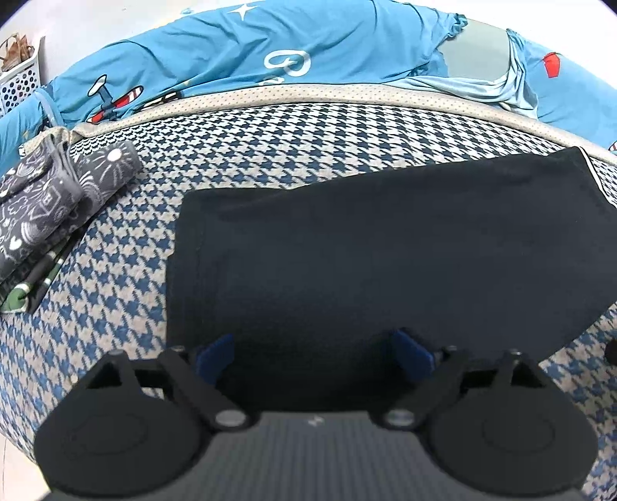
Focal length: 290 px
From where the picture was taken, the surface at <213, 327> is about 16.8 centimeters away.
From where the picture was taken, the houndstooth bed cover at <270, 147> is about 30.4 centimeters away.
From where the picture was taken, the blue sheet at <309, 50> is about 35.0 centimeters away.
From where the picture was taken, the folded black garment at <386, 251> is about 19.2 centimeters away.
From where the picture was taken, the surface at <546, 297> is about 16.6 centimeters away.
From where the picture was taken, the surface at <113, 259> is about 21.8 centimeters away.
